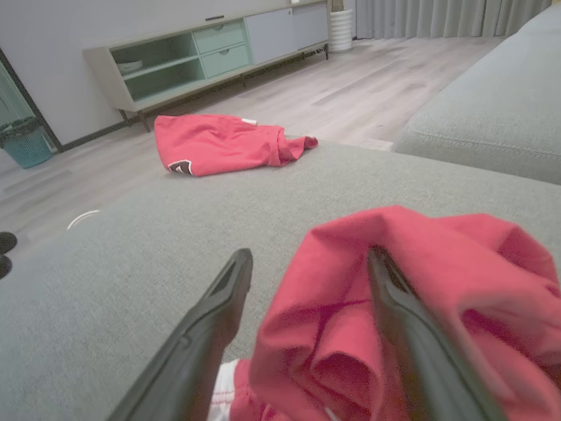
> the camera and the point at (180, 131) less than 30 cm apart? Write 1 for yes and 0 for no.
0
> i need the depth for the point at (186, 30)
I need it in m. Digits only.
1.985
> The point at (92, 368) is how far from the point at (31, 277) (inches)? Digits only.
7.4
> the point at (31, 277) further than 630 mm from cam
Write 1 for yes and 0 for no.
0
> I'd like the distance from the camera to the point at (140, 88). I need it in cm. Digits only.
207.7
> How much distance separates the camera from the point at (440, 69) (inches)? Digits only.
80.9
